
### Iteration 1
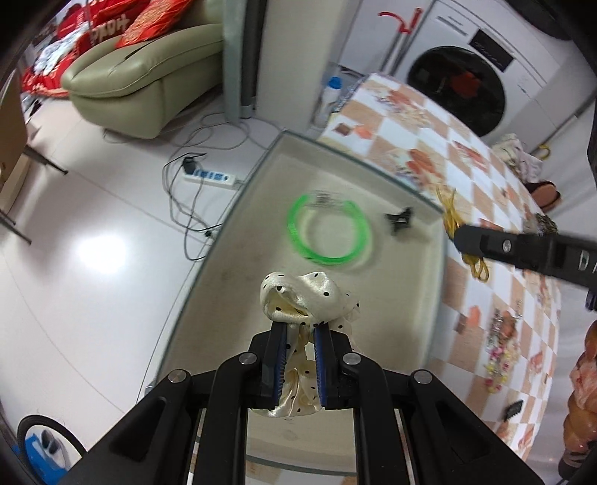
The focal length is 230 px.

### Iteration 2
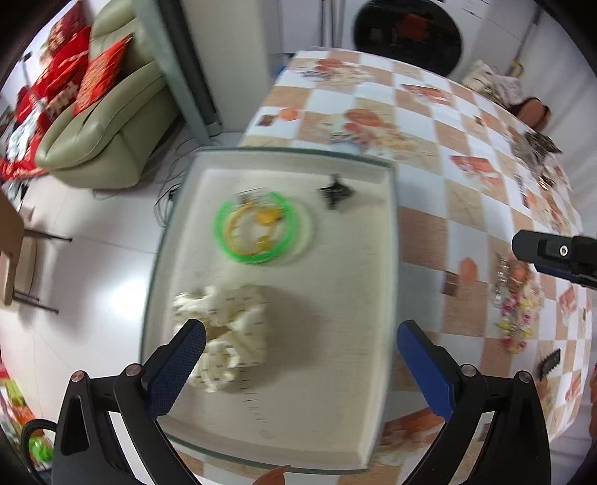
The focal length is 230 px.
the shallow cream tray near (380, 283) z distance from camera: 0.208 metres
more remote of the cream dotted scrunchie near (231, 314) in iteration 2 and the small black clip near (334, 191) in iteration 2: The small black clip
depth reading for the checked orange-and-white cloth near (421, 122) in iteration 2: 0.281 metres
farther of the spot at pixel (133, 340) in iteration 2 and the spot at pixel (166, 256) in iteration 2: The spot at pixel (133, 340) in iteration 2
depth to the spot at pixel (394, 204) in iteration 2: 0.200 metres
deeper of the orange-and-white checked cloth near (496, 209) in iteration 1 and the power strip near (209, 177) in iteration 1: The power strip
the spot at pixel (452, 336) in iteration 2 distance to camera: 0.193 metres
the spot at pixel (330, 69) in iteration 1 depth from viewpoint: 0.745 metres
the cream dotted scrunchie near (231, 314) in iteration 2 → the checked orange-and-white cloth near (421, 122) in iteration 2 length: 0.367 metres
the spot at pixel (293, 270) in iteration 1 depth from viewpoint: 0.210 metres
